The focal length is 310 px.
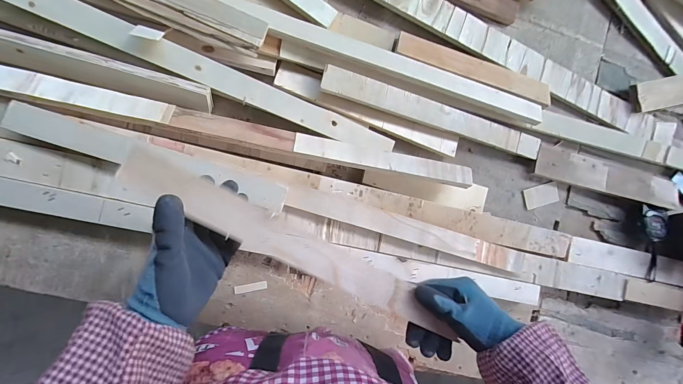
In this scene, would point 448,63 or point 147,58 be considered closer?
point 147,58

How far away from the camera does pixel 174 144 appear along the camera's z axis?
452 mm

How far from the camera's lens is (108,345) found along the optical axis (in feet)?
0.804

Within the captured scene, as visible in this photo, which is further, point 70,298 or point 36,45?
point 70,298

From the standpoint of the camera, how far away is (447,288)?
1.195 ft

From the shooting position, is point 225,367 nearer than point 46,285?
Yes

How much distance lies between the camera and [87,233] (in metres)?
0.455

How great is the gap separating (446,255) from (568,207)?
283 mm

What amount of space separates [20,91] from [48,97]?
3.6 cm

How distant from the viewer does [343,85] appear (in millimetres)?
487

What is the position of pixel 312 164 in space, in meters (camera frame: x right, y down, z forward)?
(-0.047, -0.046, 0.512)

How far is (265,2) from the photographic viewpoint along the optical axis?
1.588 feet

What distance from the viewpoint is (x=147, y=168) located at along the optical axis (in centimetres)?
30.0

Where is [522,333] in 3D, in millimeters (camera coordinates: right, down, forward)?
(188, 148, 321)

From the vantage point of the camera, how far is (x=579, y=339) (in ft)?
2.016

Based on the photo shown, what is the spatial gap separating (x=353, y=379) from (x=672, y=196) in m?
0.778

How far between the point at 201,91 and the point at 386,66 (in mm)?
286

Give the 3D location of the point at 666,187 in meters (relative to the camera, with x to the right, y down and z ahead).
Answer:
(0.647, -0.008, 0.615)

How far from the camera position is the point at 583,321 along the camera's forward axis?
614mm

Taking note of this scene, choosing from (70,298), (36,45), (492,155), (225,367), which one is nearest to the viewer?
(225,367)

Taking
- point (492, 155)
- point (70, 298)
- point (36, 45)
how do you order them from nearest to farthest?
1. point (36, 45)
2. point (70, 298)
3. point (492, 155)

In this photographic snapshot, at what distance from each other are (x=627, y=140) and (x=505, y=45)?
12.59 inches

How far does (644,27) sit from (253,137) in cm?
76.2
